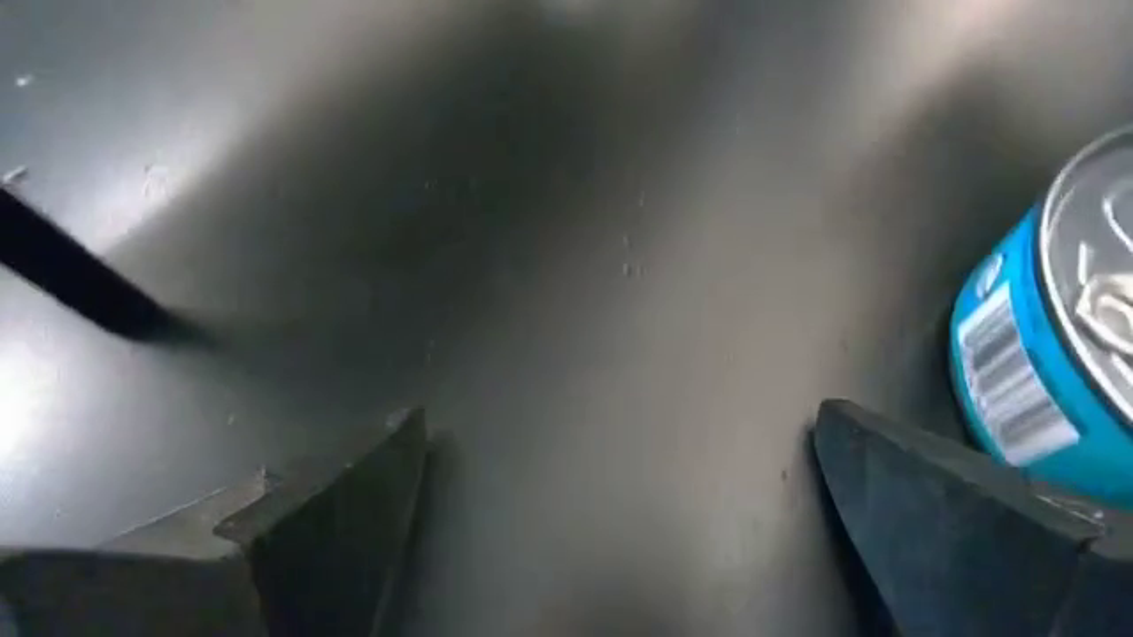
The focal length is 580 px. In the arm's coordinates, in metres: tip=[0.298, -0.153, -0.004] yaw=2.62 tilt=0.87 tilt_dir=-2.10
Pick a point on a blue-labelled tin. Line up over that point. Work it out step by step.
Blue-labelled tin: at (1045, 303)
Where the gripper would land: (621, 435)
Offset right in the picture ~ 0.066 m
Offset up in the picture ~ 0.010 m
Picture right, in the arm's axes = (cos(yaw), sin(yaw)) = (cos(2.62), sin(2.62)) = (-0.867, 0.498)
Picture up, in the arm's axes = (-sin(yaw), cos(yaw)) = (-0.498, -0.867)
Move = offset right * picture right + offset up * picture up = 0.066 * (-0.867, 0.498) + 0.010 * (-0.498, -0.867) = (-0.062, 0.024) m
Target = tip + move = (0.298, -0.153) + (-0.062, 0.024) = (0.236, -0.129) m
Length of the move = sqrt((-0.062)**2 + 0.024**2) = 0.066 m
Lined up before moving (within 0.02 m)? 0.066 >= 0.02, so no
